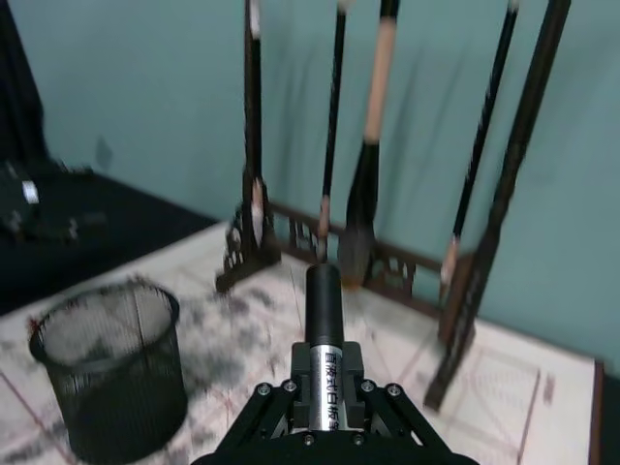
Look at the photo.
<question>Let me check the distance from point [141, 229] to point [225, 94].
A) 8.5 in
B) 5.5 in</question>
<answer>A</answer>
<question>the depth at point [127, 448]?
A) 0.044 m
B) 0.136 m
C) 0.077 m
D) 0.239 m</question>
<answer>D</answer>
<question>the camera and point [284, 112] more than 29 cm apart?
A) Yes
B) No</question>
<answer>A</answer>
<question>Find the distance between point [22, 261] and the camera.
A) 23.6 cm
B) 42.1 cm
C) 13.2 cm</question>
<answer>B</answer>
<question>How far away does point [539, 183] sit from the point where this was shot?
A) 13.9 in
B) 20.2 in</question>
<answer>A</answer>
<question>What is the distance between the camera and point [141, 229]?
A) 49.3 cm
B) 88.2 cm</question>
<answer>A</answer>
